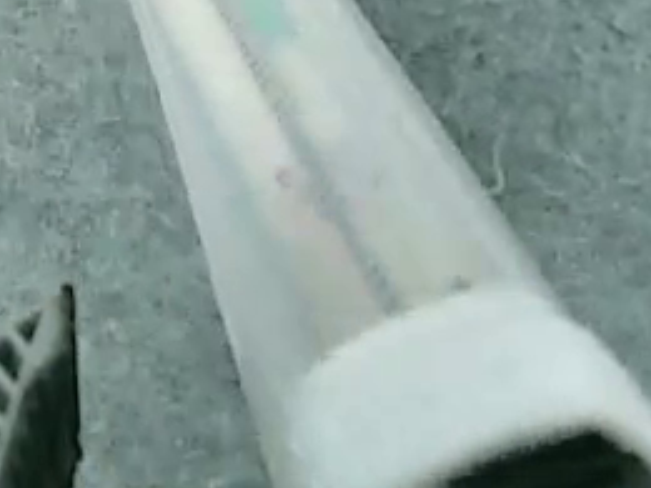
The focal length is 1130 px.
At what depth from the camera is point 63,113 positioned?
0.312m

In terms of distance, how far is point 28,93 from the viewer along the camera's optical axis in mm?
314

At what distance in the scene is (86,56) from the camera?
0.320 meters

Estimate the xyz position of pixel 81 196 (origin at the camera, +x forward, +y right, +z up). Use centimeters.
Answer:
(30.2, -6.6, 1.3)

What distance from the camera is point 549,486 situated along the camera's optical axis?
0.101m

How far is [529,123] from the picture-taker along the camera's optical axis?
1.126 feet

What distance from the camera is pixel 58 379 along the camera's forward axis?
123 mm

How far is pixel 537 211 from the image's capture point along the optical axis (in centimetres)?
33.6

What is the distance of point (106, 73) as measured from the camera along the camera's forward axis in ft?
1.046

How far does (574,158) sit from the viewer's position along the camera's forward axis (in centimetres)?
34.2
